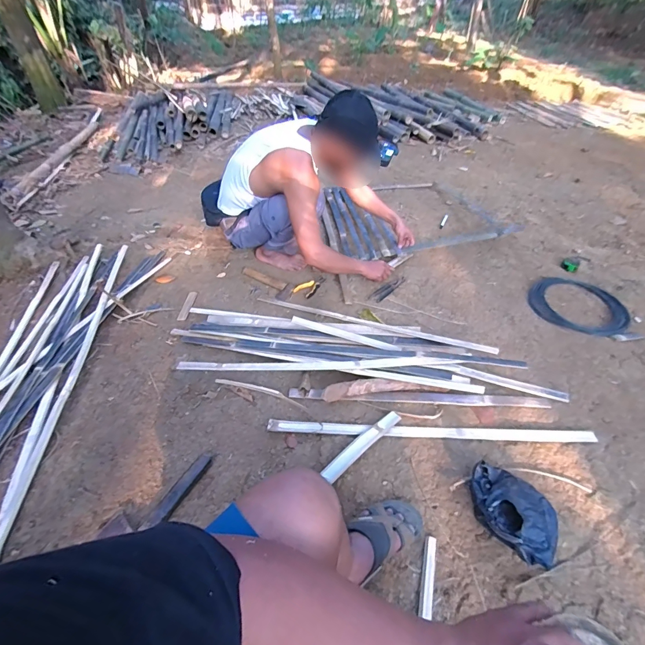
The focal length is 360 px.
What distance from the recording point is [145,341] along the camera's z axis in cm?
126.1

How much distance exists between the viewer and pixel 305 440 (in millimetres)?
985

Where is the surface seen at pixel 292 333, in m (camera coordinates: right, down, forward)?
(-0.104, 0.039, 1.249)

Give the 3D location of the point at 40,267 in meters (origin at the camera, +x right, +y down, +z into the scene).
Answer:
(-1.222, -0.237, 1.570)

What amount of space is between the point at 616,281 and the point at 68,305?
7.483 feet

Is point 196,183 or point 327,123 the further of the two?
point 196,183

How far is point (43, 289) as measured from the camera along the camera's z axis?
1.464 m

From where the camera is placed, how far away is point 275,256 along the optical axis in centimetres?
161.1

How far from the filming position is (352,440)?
38.26 inches

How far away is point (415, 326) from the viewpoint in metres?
1.282

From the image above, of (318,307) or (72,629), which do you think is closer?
(72,629)

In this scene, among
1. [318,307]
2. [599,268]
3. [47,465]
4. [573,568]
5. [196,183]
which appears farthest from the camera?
[196,183]

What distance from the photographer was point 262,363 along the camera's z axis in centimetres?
114.7

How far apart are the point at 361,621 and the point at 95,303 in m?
1.430

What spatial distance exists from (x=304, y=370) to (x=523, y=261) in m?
1.194

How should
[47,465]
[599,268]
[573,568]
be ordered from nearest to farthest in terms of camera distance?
[573,568] → [47,465] → [599,268]

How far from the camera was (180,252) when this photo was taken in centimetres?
171.6

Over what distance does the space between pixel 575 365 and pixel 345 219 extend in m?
1.226

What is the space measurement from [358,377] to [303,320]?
312 millimetres

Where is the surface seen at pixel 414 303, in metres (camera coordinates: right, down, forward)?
(0.369, -0.076, 1.446)

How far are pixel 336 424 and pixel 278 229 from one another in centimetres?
80.4

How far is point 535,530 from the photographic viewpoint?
733 mm

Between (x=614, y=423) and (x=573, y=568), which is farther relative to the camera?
(x=614, y=423)
